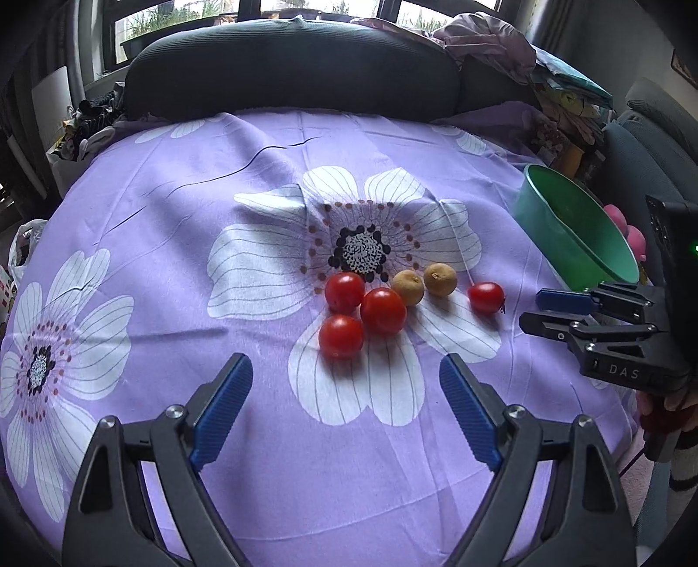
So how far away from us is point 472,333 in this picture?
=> 0.188 m
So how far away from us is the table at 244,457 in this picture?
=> 0.098 m
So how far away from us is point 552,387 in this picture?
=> 0.155 m
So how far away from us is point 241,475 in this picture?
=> 0.092 m
